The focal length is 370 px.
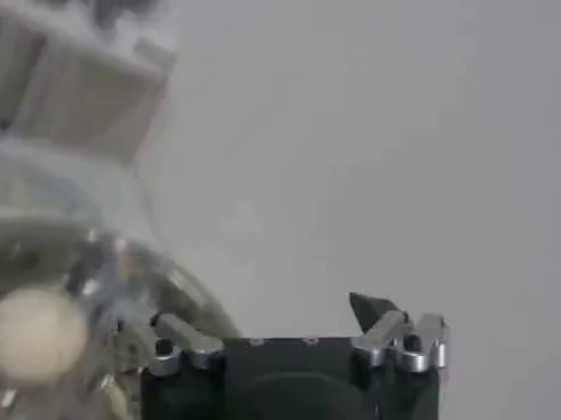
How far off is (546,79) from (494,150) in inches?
3.21

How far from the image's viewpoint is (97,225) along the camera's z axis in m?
0.637

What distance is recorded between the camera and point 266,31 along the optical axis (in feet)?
2.116

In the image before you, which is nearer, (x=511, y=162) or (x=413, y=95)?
(x=511, y=162)

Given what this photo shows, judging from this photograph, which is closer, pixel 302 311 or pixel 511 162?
pixel 511 162

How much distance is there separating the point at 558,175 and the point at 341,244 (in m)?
0.242

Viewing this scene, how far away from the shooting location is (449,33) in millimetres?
457

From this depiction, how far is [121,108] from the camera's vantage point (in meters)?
0.902

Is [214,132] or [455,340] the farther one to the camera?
[214,132]

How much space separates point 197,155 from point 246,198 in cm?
16.2

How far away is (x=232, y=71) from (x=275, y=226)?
31.1 cm

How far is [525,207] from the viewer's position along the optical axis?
0.385 meters

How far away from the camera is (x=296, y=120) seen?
579mm

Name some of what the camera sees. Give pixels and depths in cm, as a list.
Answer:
- pale ball [32,334]: 26.1 cm

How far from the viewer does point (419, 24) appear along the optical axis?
1.581ft

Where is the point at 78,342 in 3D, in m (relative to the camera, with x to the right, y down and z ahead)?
(-0.160, 0.105, 0.282)

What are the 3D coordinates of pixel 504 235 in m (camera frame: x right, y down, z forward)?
(0.228, 0.026, 0.392)

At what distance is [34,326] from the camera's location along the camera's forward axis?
26.4 cm
